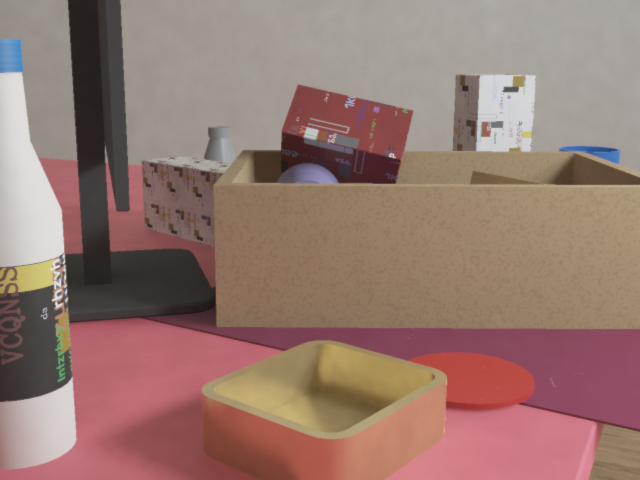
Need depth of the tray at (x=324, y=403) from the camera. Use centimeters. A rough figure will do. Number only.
53
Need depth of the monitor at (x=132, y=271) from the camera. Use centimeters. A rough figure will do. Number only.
82
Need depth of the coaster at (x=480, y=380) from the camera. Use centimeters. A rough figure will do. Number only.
56
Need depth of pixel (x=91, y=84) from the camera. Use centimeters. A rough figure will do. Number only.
73
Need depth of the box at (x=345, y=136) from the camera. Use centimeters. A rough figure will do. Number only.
81
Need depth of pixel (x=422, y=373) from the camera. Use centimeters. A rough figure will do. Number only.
50
